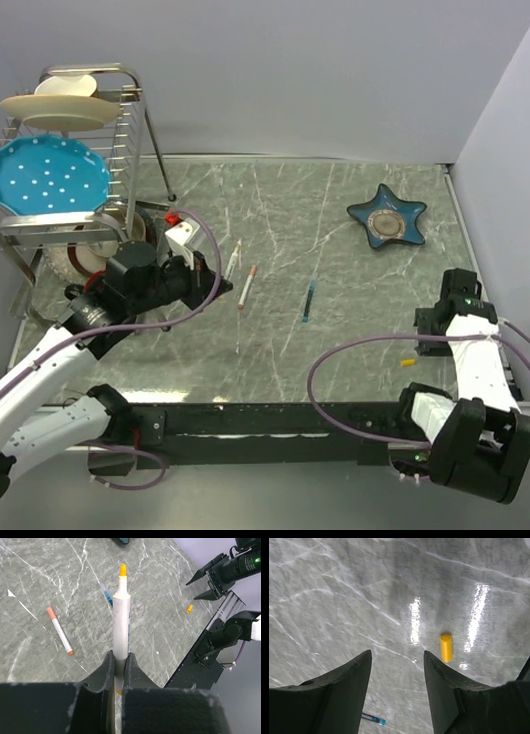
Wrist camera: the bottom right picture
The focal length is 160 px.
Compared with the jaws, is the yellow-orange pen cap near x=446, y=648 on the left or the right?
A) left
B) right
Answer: B) right
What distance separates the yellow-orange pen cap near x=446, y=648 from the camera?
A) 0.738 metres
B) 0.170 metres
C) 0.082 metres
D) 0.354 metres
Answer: B) 0.170 metres
